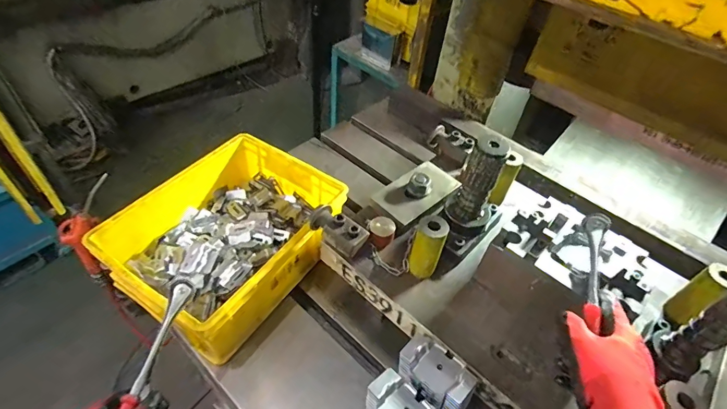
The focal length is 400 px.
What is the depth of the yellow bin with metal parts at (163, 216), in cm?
68.4
